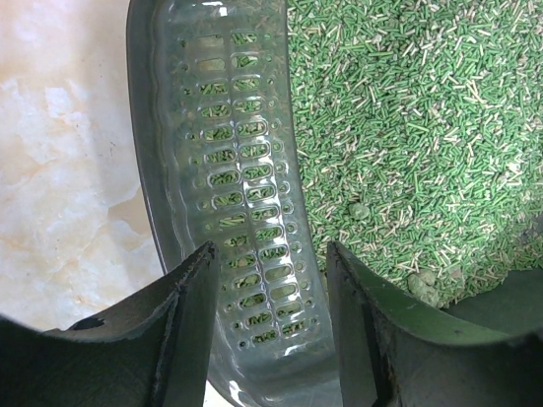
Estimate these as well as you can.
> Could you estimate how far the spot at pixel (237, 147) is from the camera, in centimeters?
approximately 17.6 cm
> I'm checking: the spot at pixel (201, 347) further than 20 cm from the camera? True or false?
false
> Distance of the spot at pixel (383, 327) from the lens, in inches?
approximately 3.0 in
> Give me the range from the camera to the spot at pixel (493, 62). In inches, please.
approximately 8.6 in
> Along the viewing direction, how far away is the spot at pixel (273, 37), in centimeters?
approximately 17.7 cm
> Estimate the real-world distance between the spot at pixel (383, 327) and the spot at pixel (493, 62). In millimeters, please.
approximately 206 mm
